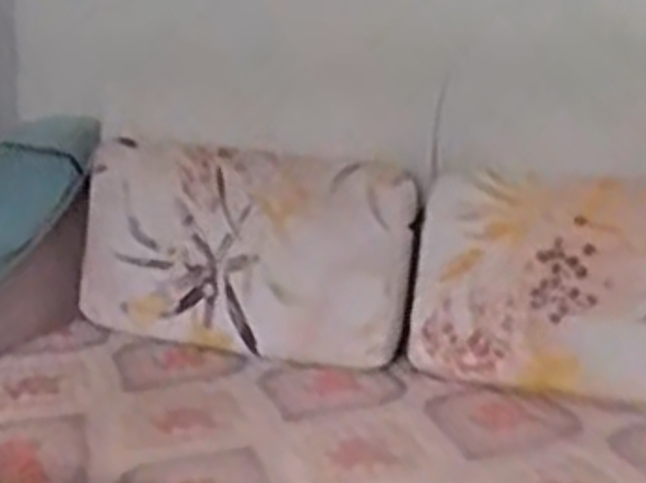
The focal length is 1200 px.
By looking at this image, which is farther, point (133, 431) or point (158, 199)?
point (158, 199)

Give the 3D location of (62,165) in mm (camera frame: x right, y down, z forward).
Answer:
(-431, -126, 1974)

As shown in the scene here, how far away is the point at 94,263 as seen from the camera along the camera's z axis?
199.0 centimetres

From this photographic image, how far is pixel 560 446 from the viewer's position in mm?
1588

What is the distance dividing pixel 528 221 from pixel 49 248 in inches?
29.75

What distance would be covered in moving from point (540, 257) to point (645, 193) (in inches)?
6.73

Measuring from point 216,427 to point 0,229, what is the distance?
515mm

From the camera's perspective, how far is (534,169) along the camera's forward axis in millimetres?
1854

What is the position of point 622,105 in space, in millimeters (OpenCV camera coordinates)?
(447, -202, 1831)

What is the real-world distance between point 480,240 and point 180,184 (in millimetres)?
491

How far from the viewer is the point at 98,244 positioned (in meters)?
1.98

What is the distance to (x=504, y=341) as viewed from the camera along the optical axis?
176.3 centimetres

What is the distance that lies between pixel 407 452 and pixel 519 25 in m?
0.67

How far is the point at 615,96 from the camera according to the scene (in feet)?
6.00

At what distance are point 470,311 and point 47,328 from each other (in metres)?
0.70

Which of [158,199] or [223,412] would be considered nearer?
[223,412]

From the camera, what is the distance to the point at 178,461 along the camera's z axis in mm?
1523

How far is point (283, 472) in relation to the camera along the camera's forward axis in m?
1.45

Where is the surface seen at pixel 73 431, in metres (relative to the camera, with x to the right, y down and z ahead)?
(-0.330, 0.252, 1.568)

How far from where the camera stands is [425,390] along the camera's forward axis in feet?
5.94

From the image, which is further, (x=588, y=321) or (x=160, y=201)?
(x=160, y=201)
